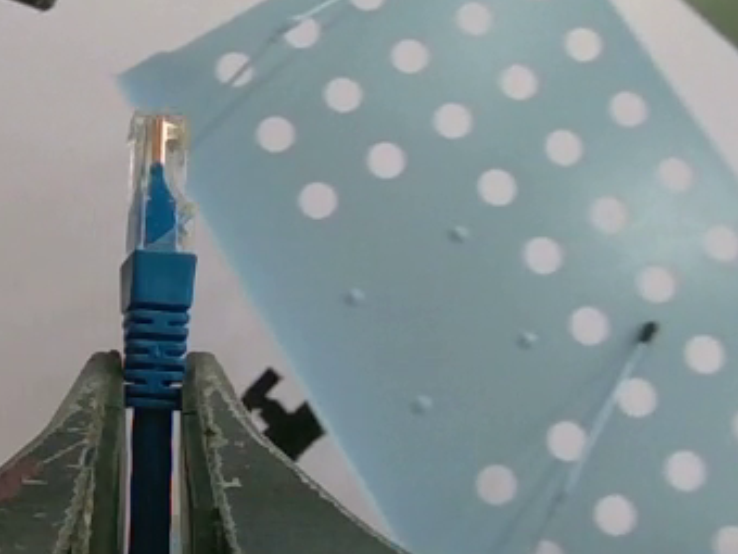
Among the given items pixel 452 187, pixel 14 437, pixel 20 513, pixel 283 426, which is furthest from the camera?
pixel 14 437

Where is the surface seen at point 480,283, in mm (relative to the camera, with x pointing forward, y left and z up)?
(514, -56, -3)

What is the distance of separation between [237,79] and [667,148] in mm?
234

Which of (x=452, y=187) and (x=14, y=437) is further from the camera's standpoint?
(x=14, y=437)

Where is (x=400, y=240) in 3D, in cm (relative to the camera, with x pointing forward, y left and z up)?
(51.0, -1.4, 2.0)

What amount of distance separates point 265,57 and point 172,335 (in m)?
0.41

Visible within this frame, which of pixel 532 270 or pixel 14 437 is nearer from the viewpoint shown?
pixel 532 270

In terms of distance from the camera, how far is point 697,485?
51.8 centimetres

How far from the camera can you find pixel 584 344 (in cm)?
51.9

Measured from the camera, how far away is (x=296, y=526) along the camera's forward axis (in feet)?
0.27

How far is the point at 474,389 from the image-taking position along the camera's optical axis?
0.51 m

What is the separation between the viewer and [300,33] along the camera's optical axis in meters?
0.52

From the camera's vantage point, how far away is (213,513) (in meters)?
0.09

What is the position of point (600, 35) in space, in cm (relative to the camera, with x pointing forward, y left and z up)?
(54.5, -12.3, 13.3)

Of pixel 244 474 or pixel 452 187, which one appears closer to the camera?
pixel 244 474

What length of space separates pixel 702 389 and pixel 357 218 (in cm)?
19.7

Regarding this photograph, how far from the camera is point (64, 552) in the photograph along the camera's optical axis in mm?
70

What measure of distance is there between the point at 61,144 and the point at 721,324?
1.701 feet

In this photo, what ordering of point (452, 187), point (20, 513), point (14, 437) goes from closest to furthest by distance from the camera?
point (20, 513) < point (452, 187) < point (14, 437)

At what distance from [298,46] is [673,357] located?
256 mm

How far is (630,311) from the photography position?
20.67 inches

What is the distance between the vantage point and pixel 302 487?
0.09 meters

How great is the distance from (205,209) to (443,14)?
172 millimetres
